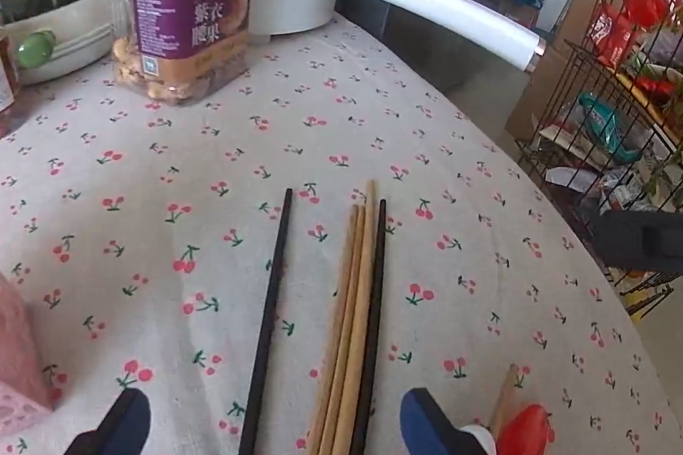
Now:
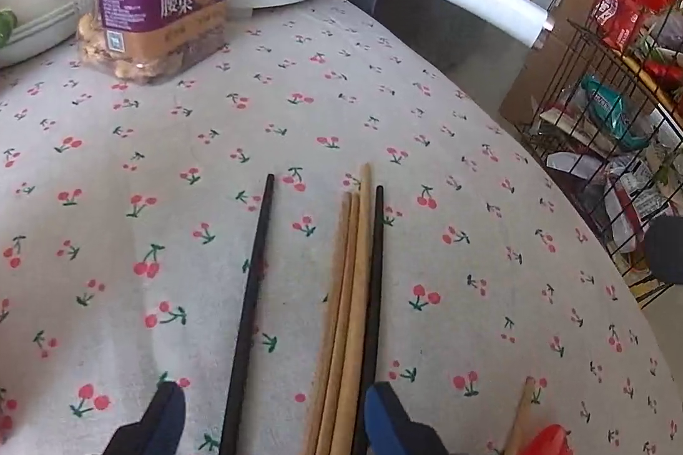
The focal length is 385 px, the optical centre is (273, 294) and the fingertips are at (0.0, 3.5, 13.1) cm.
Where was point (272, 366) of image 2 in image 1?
[290, 347]
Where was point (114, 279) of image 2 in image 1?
[155, 274]
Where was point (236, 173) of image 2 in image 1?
[259, 188]
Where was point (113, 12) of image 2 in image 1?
[149, 40]
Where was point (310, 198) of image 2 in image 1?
[323, 209]
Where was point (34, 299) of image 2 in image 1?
[82, 290]
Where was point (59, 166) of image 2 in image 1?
[101, 176]
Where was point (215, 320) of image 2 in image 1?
[242, 309]
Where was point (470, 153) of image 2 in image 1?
[465, 170]
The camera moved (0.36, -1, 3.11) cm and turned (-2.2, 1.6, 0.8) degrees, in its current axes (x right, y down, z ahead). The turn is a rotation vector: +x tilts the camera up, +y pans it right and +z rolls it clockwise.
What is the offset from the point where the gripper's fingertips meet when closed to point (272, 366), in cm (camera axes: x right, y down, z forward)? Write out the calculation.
In image 1: (290, 347)
Lens distortion: small
With the camera's turn undone = (290, 347) rotated by (2.2, -1.6, -0.8) degrees = (280, 332)
Shift in y = 332 - 366 = -34 px
Pixels from centre = 332 - 294 = 38 px
Depth = (focal length · move down - pixels from centre · move ahead) / shift = (385 · (-1) - 38 · 3.11) / (-34) = (-385 - 118.18) / (-34) = -503.18 / (-34) = 14.8 cm
Right of the camera = (x - centre x) · depth / focal length = (272 - 273) · 14.8 / 385 = 0.0 cm
Down from the camera = (y - centre y) · depth / focal length = (366 - 294) · 14.8 / 385 = 2.8 cm
Offset = (right, down, depth) - fingertips = (0.0, 2.8, 14.8) - (0.0, 3.5, 13.1) = (0.0, -0.7, 1.7) cm
Between the fingers? no
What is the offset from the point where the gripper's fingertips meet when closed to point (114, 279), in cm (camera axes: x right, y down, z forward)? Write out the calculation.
In image 1: (155, 274)
Lens distortion: too large to triangulate
Depth by eye ≈ 15.8 cm
Right of the camera ≈ -6.9 cm
Down from the camera ≈ -0.7 cm
Offset = (right, down, depth) - fingertips = (-6.9, -0.7, 15.8) - (0.0, 3.5, 13.1) = (-6.9, -4.2, 2.7) cm
Between the fingers? no
